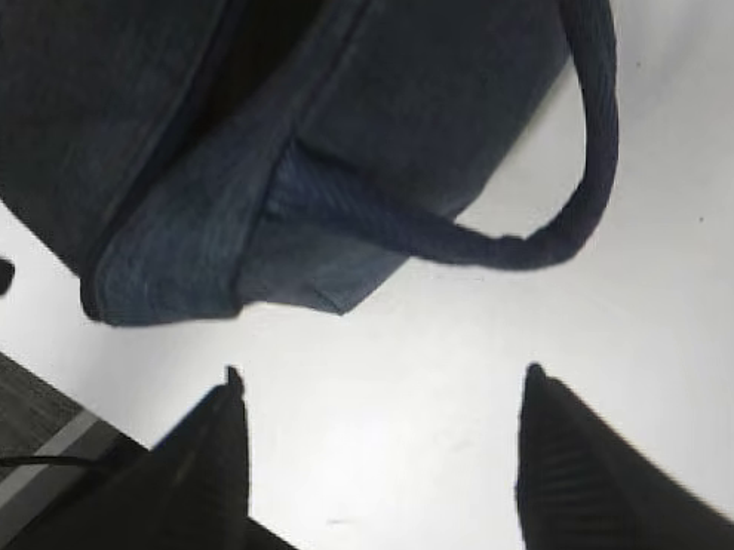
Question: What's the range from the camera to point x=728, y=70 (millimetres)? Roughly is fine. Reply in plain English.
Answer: Close to 325 mm.

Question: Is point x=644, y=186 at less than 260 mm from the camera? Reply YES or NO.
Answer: NO

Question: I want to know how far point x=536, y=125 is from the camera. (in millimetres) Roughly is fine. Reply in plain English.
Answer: Its depth is about 342 mm.

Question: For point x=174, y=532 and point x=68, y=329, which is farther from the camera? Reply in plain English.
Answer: That's point x=68, y=329.

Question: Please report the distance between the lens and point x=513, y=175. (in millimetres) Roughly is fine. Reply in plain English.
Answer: The camera is 344 mm from point x=513, y=175.

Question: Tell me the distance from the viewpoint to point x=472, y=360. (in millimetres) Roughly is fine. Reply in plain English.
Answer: Depth: 348 mm.

